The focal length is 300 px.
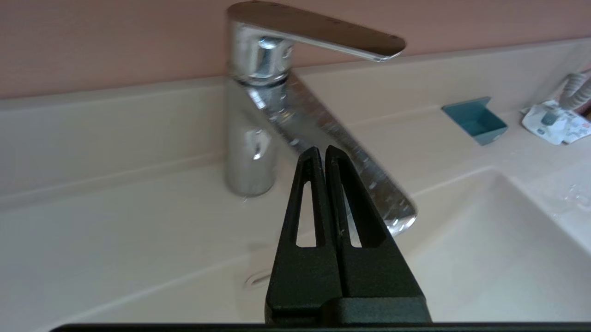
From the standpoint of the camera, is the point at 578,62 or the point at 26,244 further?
the point at 578,62

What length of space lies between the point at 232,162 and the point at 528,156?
0.486m

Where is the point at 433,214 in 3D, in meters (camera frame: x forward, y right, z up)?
(0.370, 0.175, -0.054)

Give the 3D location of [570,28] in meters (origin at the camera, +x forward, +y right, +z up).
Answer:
(0.446, 0.422, 0.219)

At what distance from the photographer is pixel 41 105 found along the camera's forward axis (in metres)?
0.224

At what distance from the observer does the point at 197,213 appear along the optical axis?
27.8cm

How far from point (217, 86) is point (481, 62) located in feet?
1.139

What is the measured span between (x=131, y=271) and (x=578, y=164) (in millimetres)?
657

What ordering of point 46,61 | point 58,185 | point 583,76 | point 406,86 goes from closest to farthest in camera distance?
point 46,61
point 58,185
point 406,86
point 583,76

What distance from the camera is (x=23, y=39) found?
199mm

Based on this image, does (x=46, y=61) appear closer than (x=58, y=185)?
Yes

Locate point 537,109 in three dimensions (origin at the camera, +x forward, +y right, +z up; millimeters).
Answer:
(500, 417, 107)

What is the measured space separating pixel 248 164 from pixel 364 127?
18.2cm

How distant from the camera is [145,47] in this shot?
0.235 metres

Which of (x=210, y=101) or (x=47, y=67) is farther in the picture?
(x=210, y=101)

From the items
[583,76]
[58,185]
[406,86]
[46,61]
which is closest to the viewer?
[46,61]

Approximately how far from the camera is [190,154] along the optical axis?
30.6 centimetres

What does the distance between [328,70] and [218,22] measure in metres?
0.120

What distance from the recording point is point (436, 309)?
0.338 metres

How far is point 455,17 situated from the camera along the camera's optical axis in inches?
13.86

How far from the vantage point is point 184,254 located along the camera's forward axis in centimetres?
25.1

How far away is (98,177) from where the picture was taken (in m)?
0.279

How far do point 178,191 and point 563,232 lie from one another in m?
0.398
